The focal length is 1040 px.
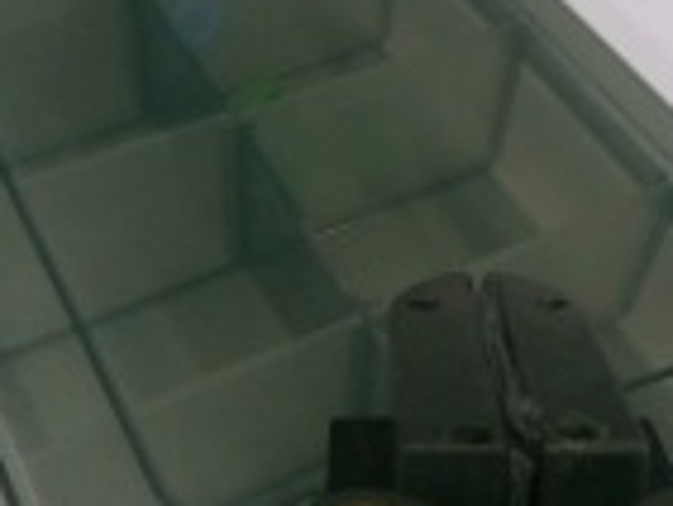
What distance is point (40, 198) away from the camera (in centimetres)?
17.9

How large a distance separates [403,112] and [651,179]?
5.1cm

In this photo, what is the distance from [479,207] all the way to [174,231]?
0.236ft

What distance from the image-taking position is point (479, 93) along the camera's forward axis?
0.217 m

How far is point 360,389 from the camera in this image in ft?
0.531

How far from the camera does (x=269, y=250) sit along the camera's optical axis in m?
0.199

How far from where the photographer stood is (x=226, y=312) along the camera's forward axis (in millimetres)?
208

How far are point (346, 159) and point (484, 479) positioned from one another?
139 millimetres

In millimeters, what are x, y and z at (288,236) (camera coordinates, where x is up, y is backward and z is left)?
(3, -184, 8)

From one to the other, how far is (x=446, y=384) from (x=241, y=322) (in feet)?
0.406

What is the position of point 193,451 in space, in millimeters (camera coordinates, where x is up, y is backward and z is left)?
(-29, -153, 21)

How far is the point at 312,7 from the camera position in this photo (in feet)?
0.802

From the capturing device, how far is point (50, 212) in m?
0.182

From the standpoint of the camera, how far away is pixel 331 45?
0.842 ft

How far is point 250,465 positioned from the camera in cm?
15.9

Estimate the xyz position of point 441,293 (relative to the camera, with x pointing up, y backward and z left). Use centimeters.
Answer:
(-0.4, -10.9, -1.1)
